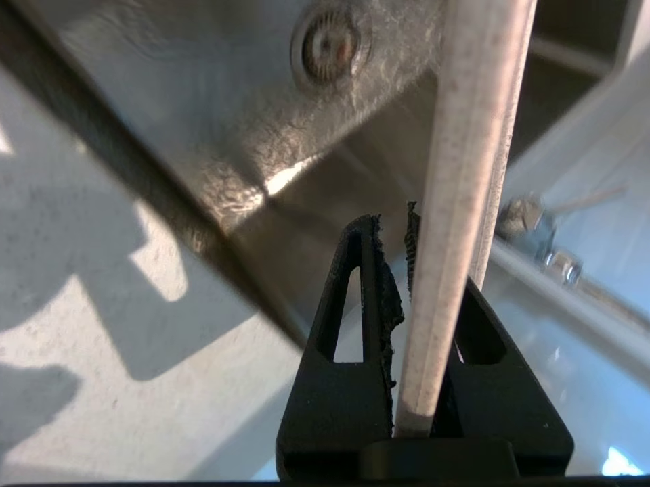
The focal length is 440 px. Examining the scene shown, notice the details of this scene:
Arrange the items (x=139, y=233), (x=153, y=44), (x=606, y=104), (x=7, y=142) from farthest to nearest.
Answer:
1. (x=606, y=104)
2. (x=153, y=44)
3. (x=139, y=233)
4. (x=7, y=142)

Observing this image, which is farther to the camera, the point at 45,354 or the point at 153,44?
the point at 153,44

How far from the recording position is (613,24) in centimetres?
47.9

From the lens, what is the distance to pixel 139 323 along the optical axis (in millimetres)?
267

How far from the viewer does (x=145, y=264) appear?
24.6 centimetres

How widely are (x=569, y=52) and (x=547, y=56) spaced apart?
27 mm

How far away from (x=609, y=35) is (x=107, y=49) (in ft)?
1.76

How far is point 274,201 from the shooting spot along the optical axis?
55.3cm

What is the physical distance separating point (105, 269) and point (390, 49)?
0.46 metres

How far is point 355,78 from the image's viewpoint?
54.1 centimetres

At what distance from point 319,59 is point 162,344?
14.21 inches

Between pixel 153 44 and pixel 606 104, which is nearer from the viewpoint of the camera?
pixel 153 44

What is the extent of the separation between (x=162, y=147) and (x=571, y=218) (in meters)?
0.49

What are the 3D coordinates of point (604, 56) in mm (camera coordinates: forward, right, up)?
(511, 342, 230)

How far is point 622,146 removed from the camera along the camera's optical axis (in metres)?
0.57

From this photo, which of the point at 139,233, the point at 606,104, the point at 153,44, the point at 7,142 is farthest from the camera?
the point at 606,104

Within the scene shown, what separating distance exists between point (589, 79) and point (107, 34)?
530mm

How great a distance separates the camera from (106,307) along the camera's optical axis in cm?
24.5

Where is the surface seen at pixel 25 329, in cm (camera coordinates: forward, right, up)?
(22.2, -14.7, -4.2)

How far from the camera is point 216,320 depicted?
30.9 centimetres

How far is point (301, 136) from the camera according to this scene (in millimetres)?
540

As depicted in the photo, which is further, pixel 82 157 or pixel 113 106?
pixel 113 106

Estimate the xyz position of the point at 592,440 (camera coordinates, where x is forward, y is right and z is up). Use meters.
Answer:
(0.419, 0.268, -0.199)
